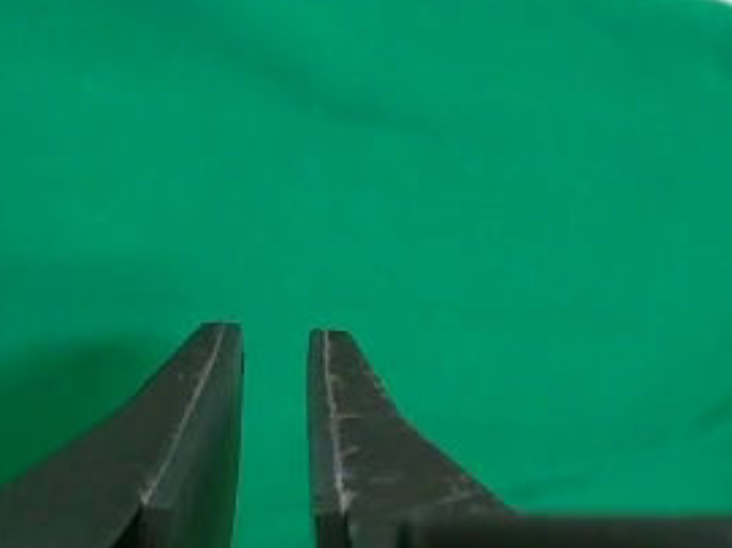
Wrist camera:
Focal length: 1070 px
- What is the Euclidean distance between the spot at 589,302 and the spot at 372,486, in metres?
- Roughly 0.16 m.
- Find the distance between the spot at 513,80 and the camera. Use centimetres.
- That's 22 cm.
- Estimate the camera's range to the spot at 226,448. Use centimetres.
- Looks like 13 cm.
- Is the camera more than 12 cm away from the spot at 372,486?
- no
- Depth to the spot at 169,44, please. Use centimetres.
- About 17 cm.
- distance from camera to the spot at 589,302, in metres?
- The camera is 0.24 m from the spot at 589,302.
